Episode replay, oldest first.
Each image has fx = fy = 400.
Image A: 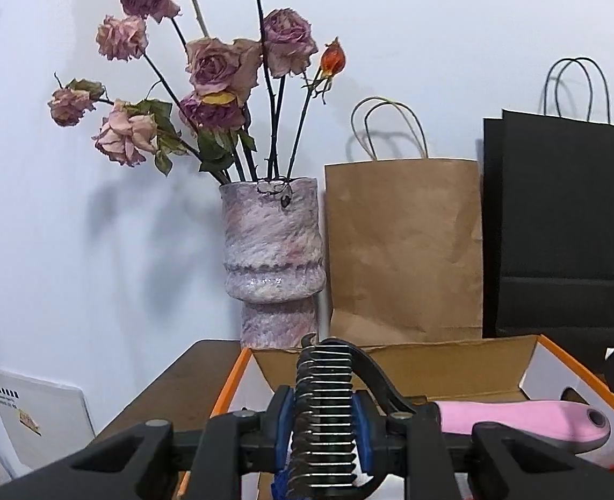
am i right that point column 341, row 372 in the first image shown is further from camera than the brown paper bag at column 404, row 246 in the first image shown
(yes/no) no
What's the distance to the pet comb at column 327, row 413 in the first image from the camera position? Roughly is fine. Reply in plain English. Its depth is about 5 inches.
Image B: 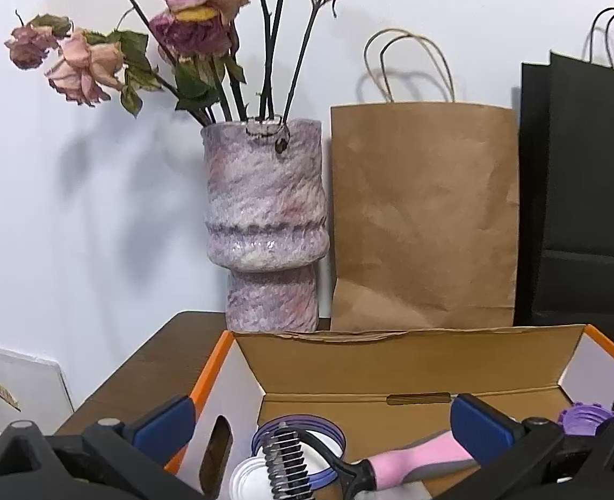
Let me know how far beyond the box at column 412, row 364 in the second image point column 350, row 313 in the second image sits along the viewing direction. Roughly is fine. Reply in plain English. Close to 5 inches.
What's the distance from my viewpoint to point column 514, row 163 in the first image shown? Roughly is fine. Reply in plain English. Point column 514, row 163 in the first image shown sits about 16 inches away.
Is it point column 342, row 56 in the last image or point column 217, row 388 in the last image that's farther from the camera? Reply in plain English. Point column 342, row 56 in the last image is deeper.
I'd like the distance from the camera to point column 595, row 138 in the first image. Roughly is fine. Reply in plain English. Roughly 15 inches.
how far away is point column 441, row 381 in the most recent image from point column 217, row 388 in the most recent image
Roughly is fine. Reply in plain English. roughly 8 inches
